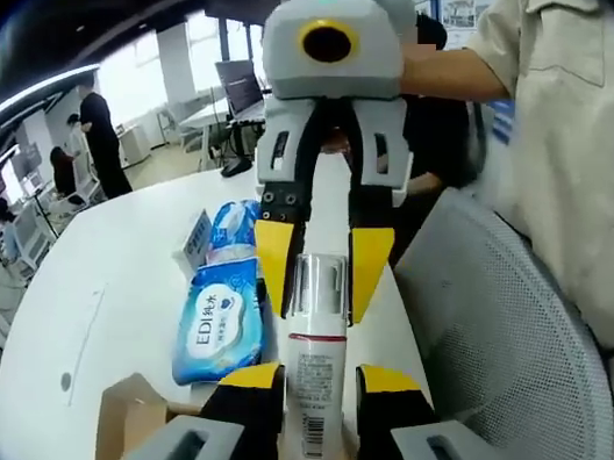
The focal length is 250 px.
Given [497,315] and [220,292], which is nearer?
[497,315]

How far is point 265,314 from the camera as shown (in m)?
0.318

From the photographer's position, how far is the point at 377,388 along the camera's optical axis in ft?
0.245

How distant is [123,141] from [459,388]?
4900 millimetres

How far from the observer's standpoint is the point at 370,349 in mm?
263

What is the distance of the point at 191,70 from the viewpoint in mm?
3218

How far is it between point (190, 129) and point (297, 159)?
2.385 meters

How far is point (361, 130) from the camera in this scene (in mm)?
125

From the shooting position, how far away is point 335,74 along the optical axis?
109mm

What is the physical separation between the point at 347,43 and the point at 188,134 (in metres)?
2.490

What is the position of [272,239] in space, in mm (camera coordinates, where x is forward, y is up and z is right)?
(121, -5, -17)

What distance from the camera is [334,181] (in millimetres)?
587

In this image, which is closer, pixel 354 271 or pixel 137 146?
pixel 354 271

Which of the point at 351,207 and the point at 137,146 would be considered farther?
the point at 137,146

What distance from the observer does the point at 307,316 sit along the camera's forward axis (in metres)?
0.107

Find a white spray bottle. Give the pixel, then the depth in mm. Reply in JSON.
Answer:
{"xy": [315, 397], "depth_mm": 95}

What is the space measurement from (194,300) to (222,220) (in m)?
0.144

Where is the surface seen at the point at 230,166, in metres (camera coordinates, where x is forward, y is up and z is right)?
(0.689, 0.191, -0.227)
